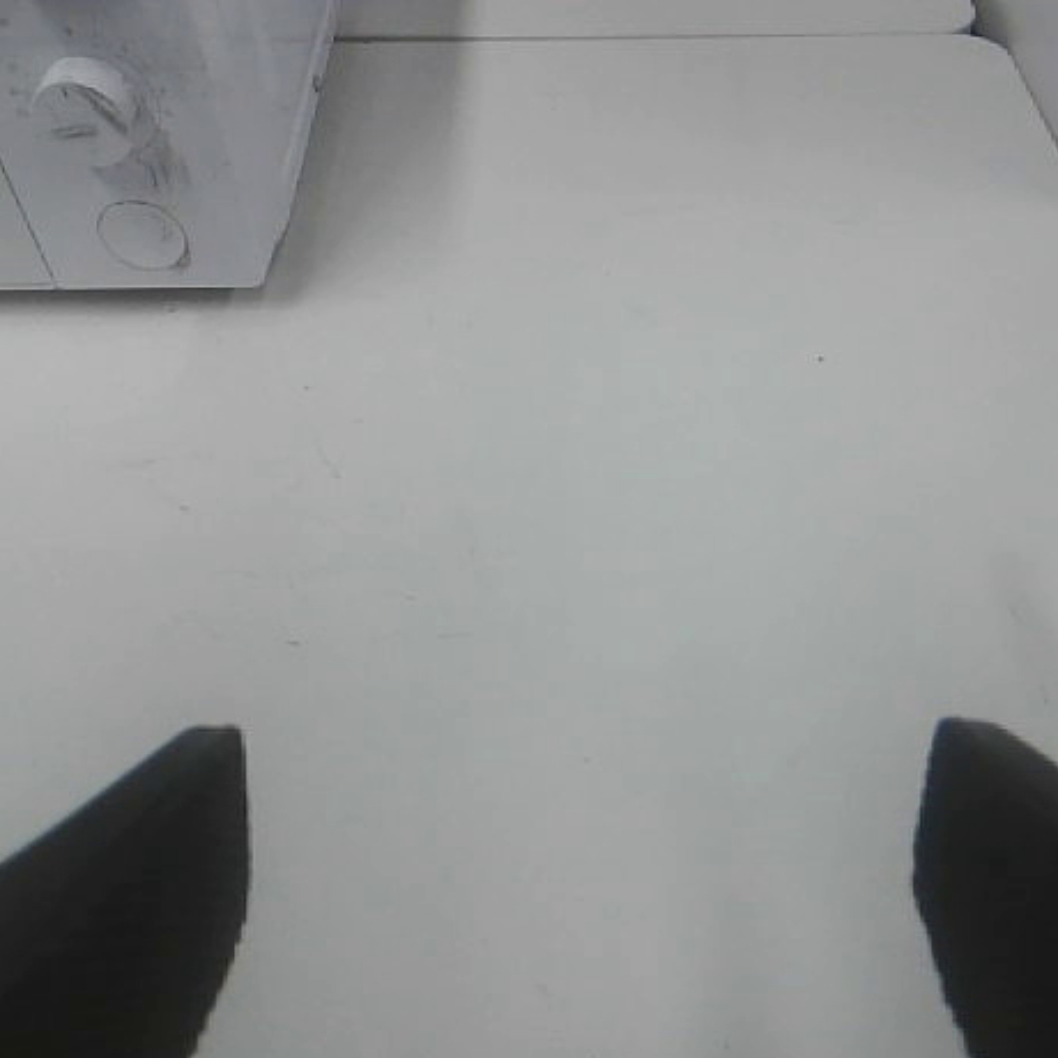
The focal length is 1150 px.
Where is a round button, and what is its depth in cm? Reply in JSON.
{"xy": [141, 231], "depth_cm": 49.0}
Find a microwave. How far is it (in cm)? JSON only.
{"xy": [44, 143], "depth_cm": 45.7}
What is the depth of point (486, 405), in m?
0.489
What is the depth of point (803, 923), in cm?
34.8
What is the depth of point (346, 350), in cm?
51.1
